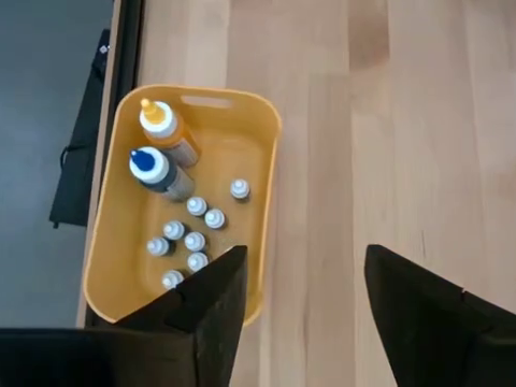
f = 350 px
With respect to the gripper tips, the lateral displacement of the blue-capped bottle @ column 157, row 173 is 10.5 centimetres left.
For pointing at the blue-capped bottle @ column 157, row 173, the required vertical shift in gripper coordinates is down.
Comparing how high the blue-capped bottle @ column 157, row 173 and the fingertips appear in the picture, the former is higher.
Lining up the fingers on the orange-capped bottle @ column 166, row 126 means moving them 10.1 centimetres left and 1.3 centimetres up.
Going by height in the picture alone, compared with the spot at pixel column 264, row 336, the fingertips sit higher.
